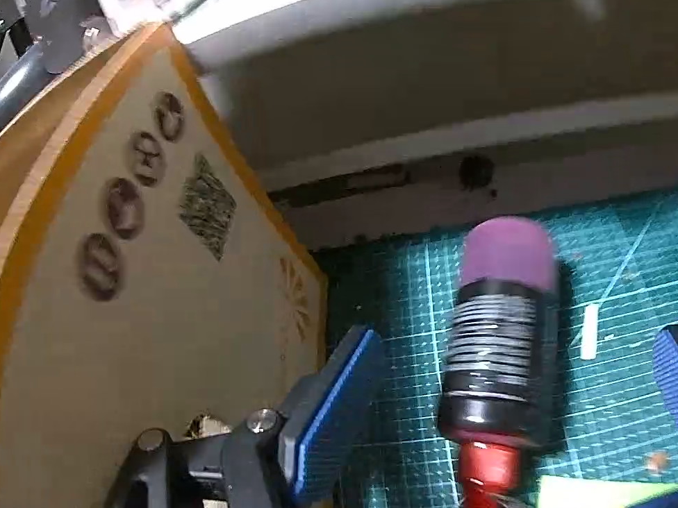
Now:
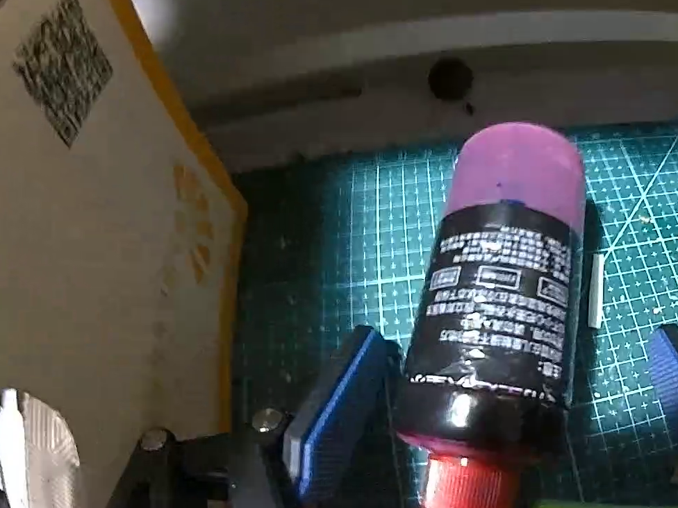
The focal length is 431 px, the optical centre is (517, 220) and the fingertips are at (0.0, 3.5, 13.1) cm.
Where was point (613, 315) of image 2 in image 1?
[603, 349]
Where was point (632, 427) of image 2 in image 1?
[619, 429]
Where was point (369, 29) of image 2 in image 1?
[404, 136]
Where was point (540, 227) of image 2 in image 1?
[521, 293]
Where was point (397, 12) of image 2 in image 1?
[426, 118]
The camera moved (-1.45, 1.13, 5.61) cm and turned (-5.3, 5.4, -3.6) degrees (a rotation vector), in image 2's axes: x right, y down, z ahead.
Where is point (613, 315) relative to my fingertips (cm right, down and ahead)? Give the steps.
Same point in image 1: (603, 349)
Lens distortion: small
Corrected for the turn = (603, 349) rotated by (5.3, -5.4, 3.6) degrees = (553, 309)
Disparity in x = 553 - 613 = -60 px
Pixels from centre = 553 - 517 = 36 px
Depth = (focal length · move right - pixels from centre · move ahead) / disparity = (431 · (-1.45) - 36 · 5.61) / (-60) = (-624.95 - 201.96) / (-60) = -826.91 / (-60) = 13.8 cm
Right of the camera = (x - centre x) · depth / focal length = (613 - 517) · 13.8 / 431 = 3.1 cm
Down from the camera = (y - centre y) · depth / focal length = (315 - 220) · 13.8 / 431 = 3.0 cm
From the fingertips = (right, down, depth) - fingertips = (3.1, 3.0, 13.8) - (0.0, 3.5, 13.1) = (3.1, -0.5, 0.7) cm
Would closing now pinch that exact spot? maybe
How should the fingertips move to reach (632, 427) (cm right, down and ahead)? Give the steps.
Same point in image 1: (619, 429)
Lens distortion: large, but it has little effect on this depth
Corrected for the turn = (619, 429) rotated by (5.3, -5.4, 3.6) degrees = (563, 383)
Disparity in x = 563 - 632 = -69 px
Pixels from centre = 563 - 517 = 46 px
Depth = (focal length · move right - pixels from centre · move ahead) / disparity = (431 · (-1.45) - 46 · 5.61) / (-69) = (-624.95 - 258.06) / (-69) = -883.01 / (-69) = 12.8 cm
Right of the camera ≈ 3.8 cm
Down from the camera ≈ 6.9 cm
From the fingertips = (right, down, depth) - fingertips = (3.8, 6.9, 12.8) - (0.0, 3.5, 13.1) = (3.8, 3.4, -0.3) cm
Would closing now pinch that exact spot? no
